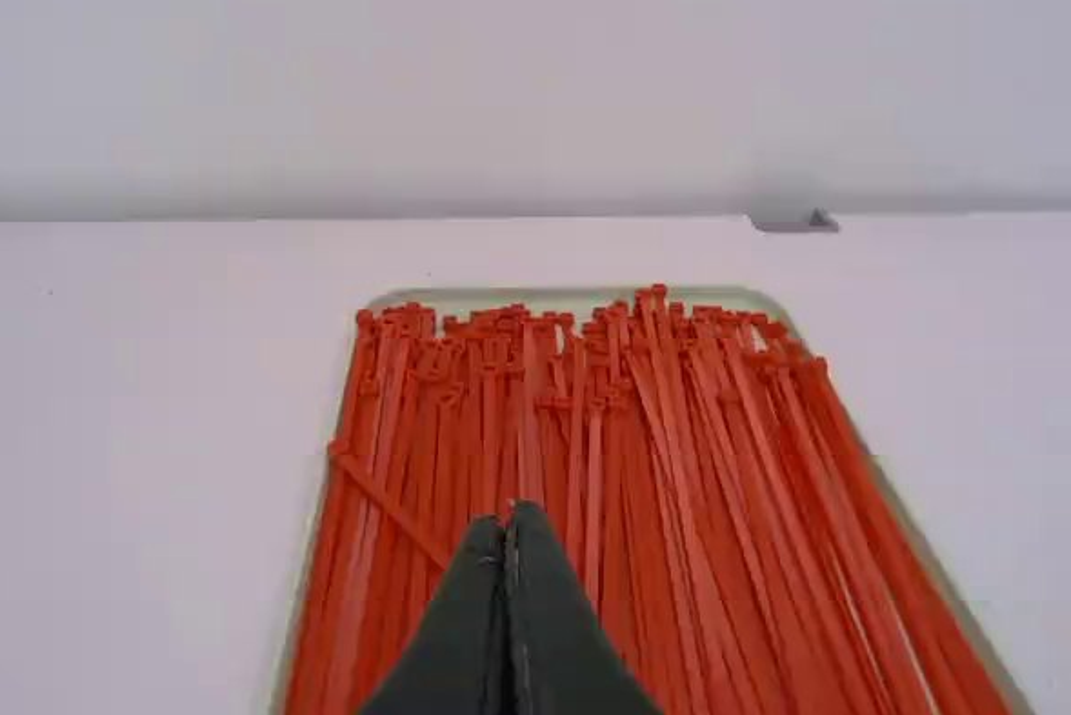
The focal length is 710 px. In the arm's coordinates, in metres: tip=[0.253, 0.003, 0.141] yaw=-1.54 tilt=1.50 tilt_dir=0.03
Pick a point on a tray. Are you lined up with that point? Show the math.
Tray: at (302, 595)
Where the gripper would land if lowered straight down: below the picture
Gap right in the picture ≈ -0.081 m
Gap up in the picture ≈ 0.118 m
Picture right, in the arm's axes = (cos(yaw), sin(yaw)) = (cos(-1.54), sin(-1.54)) = (0.031, -1.000)
Picture up, in the arm's axes = (-sin(yaw), cos(yaw)) = (1.000, 0.031)
Move = gap right * picture right + gap up * picture up = -0.081 * (0.031, -1.000) + 0.118 * (1.000, 0.031) = (0.115, 0.085) m
Goal = tip + move = (0.253, 0.003) + (0.115, 0.085) = (0.368, 0.088) m
Length of the move = sqrt(0.115^2 + 0.085^2) = 0.143 m
Lined up (within 0.02 m)? 0.143 >= 0.02, so no
